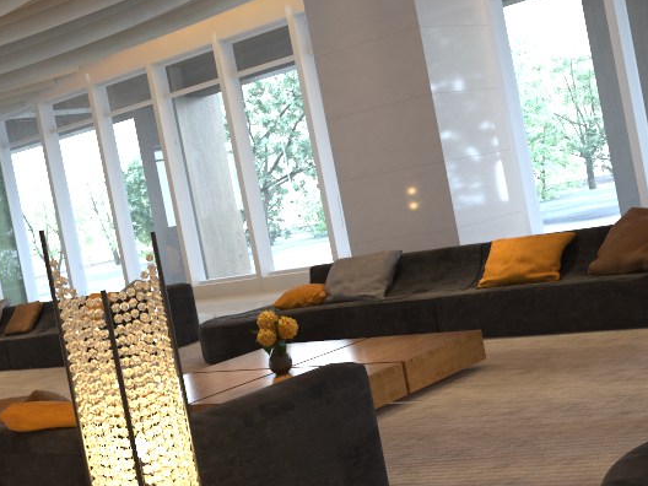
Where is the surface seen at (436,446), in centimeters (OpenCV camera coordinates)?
(47, 86, 469)

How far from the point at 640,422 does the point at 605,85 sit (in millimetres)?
7870

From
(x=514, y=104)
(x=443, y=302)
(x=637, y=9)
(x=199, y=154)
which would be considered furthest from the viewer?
(x=199, y=154)

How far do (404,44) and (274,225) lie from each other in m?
5.28

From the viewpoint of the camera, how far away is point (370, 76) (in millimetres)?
10380

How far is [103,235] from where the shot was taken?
17174mm

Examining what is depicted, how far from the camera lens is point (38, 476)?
132 inches

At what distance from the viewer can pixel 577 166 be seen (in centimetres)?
1212

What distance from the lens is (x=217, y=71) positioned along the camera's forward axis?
14847 millimetres

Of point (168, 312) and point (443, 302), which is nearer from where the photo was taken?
point (168, 312)

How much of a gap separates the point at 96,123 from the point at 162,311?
14.7m

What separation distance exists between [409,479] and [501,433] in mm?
635

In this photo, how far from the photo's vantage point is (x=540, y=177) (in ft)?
40.7

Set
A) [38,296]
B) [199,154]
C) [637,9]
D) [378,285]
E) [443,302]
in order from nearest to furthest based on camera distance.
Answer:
[443,302]
[378,285]
[637,9]
[199,154]
[38,296]

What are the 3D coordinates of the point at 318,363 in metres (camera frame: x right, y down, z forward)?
(-0.03, 0.68, 6.13)

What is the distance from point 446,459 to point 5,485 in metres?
1.80

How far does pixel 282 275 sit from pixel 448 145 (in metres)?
5.06

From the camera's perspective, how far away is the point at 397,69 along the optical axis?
10187 millimetres

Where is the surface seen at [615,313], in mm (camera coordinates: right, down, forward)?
(1752, 425, 6723)

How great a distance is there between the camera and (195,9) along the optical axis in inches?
503

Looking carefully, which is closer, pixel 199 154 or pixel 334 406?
pixel 334 406

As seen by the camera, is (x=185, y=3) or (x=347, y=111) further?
(x=185, y=3)

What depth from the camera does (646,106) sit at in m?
11.6
